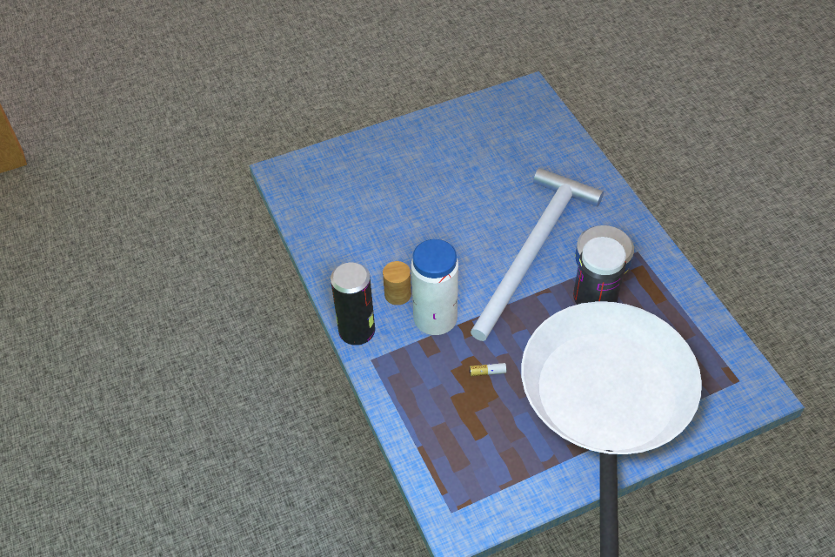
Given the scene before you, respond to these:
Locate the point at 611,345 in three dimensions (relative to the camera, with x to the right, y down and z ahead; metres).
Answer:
(0.276, 0.095, 1.396)

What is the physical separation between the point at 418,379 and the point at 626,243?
37.9cm

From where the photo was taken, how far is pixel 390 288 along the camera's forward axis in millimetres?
1424

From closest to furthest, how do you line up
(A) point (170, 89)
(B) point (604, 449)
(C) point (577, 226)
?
(B) point (604, 449)
(C) point (577, 226)
(A) point (170, 89)

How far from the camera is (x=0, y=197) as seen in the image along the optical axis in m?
2.622

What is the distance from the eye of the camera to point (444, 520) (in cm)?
124.7

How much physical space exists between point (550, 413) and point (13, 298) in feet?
5.264

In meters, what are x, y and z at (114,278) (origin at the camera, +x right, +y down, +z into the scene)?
(-0.756, -0.001, 2.449)

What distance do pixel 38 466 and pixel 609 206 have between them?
4.504 ft

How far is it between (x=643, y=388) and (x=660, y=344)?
0.071 metres

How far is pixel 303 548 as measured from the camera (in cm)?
201.1

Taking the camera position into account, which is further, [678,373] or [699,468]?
[699,468]

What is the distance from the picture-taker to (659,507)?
2.048 metres

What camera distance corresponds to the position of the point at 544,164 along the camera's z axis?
1.620 m

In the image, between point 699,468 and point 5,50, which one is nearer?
point 699,468

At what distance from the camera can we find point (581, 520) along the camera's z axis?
2035 mm

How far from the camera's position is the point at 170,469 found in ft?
6.977

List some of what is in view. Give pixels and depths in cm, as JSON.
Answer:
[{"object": "cylinder", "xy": [397, 283], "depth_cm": 141.0}, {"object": "hammer", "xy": [534, 243], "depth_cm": 148.5}]
